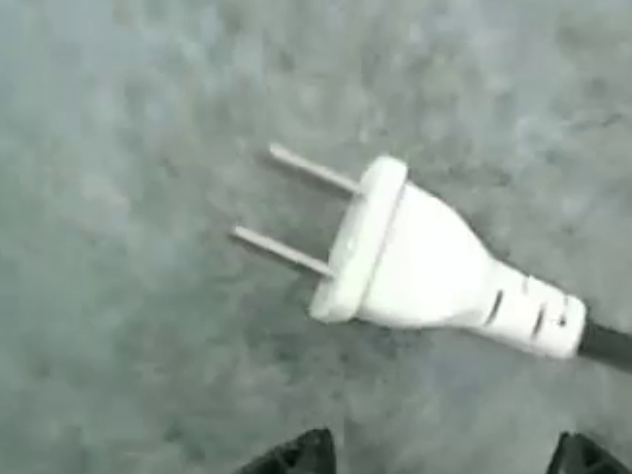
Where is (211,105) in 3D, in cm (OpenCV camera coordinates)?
(-1.8, -2.2, 15.3)

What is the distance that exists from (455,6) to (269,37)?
34 millimetres

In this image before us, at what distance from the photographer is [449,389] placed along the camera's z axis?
14.8 cm

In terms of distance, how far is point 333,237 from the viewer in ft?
0.49

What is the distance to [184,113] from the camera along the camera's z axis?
153 mm

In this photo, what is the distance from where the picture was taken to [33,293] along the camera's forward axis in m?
0.14

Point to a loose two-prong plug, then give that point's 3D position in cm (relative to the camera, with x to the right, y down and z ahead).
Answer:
(422,262), at (1.7, 0.4, 13.8)

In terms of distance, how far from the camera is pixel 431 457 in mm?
145

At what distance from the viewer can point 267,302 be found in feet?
0.48

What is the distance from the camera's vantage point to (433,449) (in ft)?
0.48

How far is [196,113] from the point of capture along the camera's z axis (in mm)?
153

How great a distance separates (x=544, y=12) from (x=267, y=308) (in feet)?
0.24

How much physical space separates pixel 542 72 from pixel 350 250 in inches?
2.06

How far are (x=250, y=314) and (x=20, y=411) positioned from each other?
3.9 cm

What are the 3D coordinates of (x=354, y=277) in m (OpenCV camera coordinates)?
(0.006, 0.006, 0.136)
